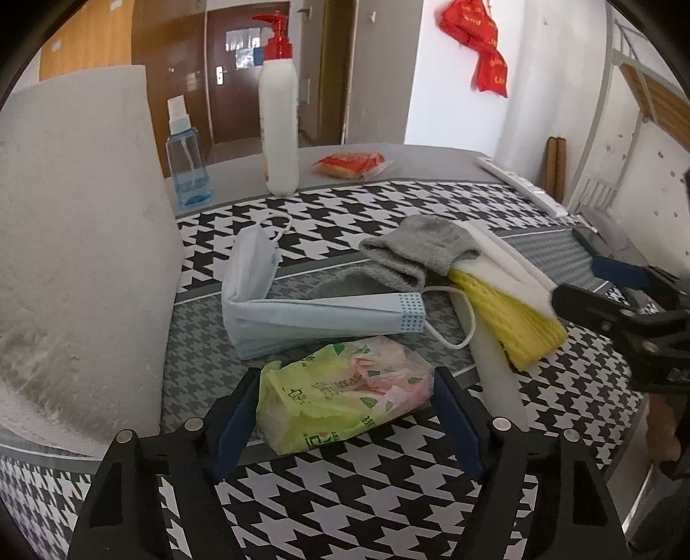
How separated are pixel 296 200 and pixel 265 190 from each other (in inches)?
1.86

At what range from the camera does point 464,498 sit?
0.303 ft

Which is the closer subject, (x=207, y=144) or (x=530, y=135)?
(x=530, y=135)

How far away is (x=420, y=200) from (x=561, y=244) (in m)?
0.201

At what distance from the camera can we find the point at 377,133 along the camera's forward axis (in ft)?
4.456

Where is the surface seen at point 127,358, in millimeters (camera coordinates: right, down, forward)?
(-101, 27, 89)

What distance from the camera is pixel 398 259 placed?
0.491ft

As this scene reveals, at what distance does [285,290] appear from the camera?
6.85 inches

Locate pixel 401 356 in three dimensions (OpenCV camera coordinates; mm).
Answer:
(25, 26, 117)

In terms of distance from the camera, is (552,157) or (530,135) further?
(552,157)

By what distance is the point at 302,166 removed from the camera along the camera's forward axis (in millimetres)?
317

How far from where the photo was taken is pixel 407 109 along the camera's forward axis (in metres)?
1.035

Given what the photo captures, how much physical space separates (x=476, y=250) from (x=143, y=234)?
217 mm

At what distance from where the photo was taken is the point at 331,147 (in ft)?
1.243

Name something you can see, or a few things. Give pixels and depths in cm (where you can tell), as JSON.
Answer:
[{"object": "red packet", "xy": [352, 164], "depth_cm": 28.3}, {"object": "blue face mask", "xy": [311, 314], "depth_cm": 11.0}, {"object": "pump bottle", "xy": [279, 124], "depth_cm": 20.1}, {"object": "big white foam block", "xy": [74, 237]}, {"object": "grey sock", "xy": [414, 250], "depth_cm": 14.9}, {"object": "spray bottle", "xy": [185, 164], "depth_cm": 21.3}]

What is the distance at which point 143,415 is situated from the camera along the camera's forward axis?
0.295 feet

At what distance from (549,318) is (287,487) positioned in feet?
0.604

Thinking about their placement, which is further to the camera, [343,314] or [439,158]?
[439,158]
